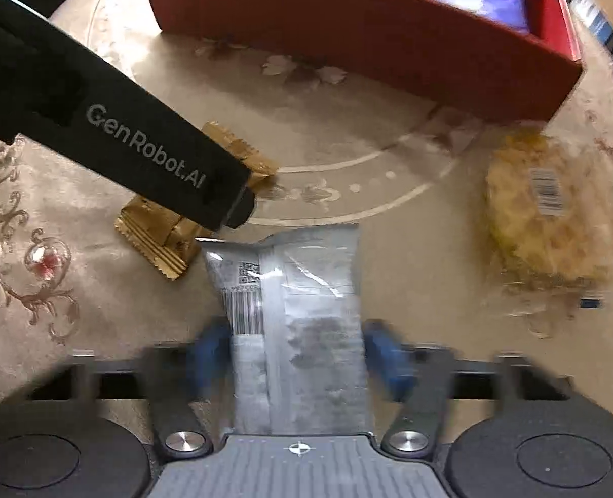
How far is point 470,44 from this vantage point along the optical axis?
0.529 feet

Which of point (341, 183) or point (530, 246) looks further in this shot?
point (341, 183)

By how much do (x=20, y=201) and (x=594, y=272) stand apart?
311mm

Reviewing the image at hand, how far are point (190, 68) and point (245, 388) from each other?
20.3cm

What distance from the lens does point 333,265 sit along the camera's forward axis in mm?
133

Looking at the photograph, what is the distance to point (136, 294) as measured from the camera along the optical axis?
0.537 feet

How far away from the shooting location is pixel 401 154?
0.194 meters

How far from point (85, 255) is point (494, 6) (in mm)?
295

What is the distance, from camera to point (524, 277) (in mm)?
160

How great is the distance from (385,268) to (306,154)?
7.2 centimetres

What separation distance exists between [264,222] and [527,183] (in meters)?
0.128

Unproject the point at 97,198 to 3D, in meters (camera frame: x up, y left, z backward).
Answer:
(0.027, 0.114, -0.183)

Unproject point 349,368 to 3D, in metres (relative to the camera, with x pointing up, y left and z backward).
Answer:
(-0.038, -0.014, -0.117)

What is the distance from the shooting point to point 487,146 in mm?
197

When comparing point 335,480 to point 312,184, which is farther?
point 312,184

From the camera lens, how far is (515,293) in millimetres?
165

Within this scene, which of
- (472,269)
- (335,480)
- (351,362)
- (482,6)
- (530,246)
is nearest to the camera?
(335,480)

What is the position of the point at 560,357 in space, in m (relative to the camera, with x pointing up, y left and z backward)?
(-0.055, -0.127, -0.152)

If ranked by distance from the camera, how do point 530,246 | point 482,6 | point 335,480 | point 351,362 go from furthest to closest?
point 482,6, point 530,246, point 351,362, point 335,480

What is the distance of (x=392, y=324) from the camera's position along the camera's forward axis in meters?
0.161

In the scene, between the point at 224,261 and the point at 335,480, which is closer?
the point at 335,480

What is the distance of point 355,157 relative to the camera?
193mm

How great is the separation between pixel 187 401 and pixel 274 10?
8.22 inches
